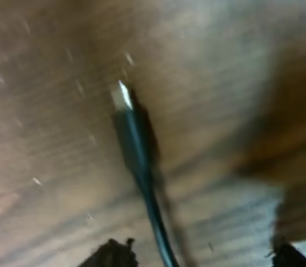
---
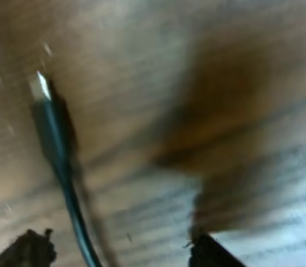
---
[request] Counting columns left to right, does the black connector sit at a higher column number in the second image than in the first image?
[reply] No
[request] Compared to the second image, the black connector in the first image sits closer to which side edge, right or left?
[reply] Right
